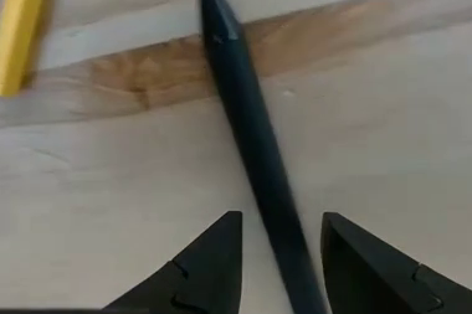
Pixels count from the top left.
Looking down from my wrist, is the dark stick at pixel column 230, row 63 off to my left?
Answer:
yes
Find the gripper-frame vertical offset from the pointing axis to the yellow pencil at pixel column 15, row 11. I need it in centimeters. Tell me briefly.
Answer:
Moving 5.7 centimeters up aligns it.
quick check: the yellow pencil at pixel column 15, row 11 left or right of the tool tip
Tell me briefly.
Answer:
I'm going with left.
